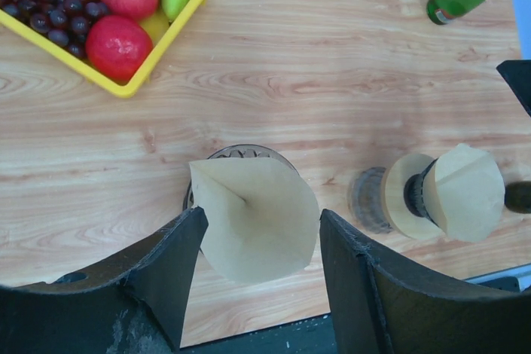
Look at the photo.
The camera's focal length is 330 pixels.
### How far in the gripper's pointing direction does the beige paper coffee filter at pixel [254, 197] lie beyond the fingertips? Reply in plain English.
Around 9.6 centimeters to go.

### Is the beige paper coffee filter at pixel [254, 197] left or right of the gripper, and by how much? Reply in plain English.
Around 0.6 centimeters to the left.

